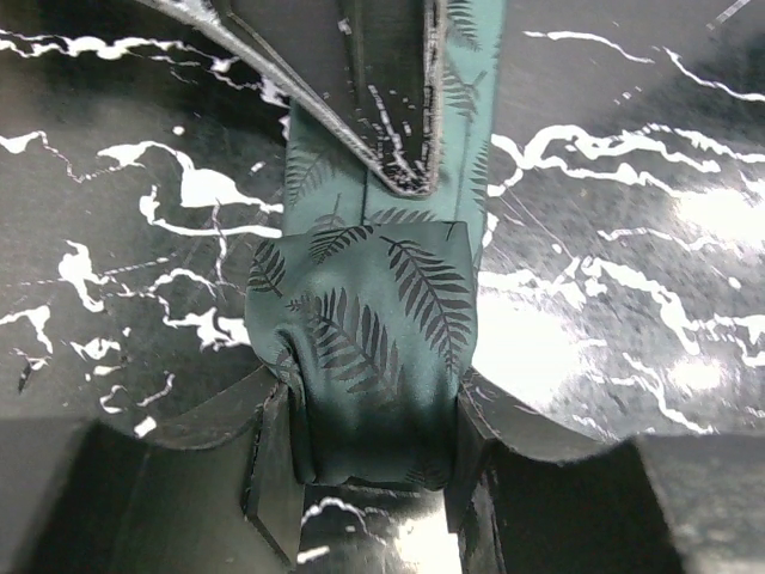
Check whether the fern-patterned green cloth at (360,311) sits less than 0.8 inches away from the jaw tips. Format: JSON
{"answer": false}
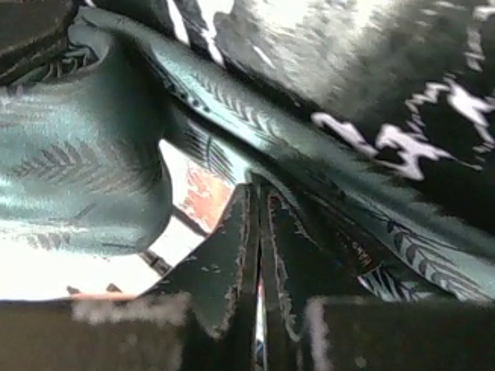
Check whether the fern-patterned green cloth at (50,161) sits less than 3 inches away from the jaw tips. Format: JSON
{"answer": true}
